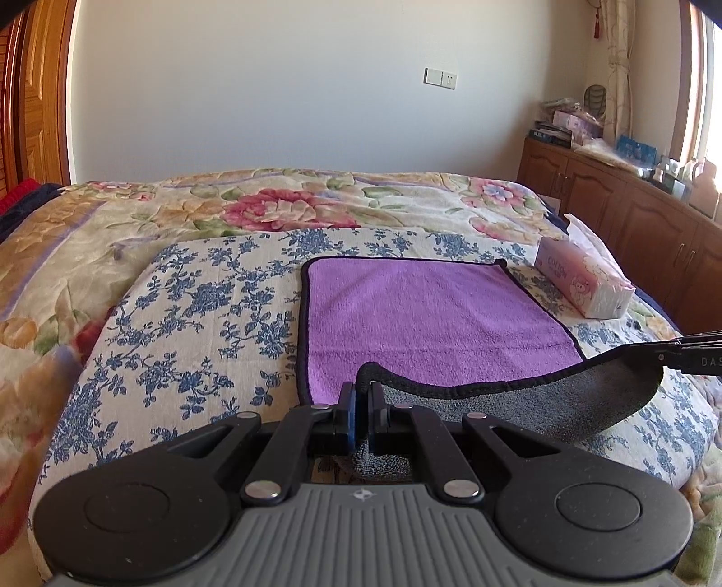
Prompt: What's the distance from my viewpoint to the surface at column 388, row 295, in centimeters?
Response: 35.4

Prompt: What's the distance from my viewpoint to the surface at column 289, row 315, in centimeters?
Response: 31.0

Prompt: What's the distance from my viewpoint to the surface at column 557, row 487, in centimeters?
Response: 5.5

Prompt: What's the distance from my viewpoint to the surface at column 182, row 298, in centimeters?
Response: 31.6

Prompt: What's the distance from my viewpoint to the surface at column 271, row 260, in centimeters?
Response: 40.6

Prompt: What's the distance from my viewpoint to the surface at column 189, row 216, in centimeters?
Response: 55.9

